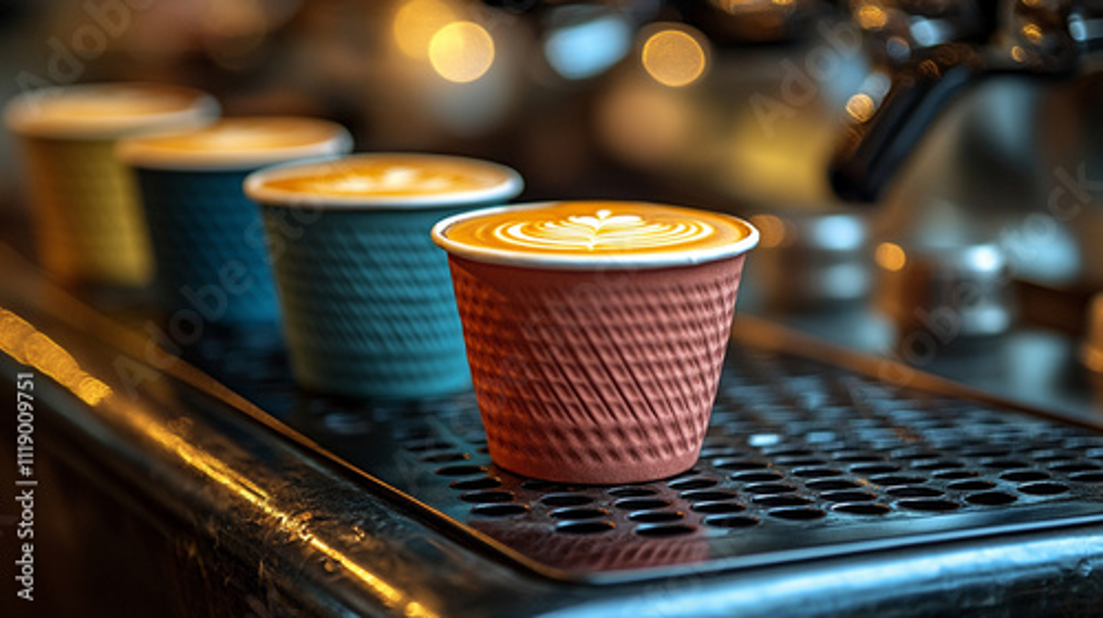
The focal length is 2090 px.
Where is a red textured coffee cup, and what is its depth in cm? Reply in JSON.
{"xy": [596, 332], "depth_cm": 57.9}
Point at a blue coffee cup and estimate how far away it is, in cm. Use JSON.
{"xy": [217, 212], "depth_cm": 78.1}
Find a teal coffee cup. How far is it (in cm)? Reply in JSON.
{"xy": [371, 268], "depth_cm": 67.7}
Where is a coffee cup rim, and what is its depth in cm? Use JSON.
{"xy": [581, 257], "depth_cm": 57.2}
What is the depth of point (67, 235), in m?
0.888
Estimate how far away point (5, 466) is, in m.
0.759
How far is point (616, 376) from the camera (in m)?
0.583
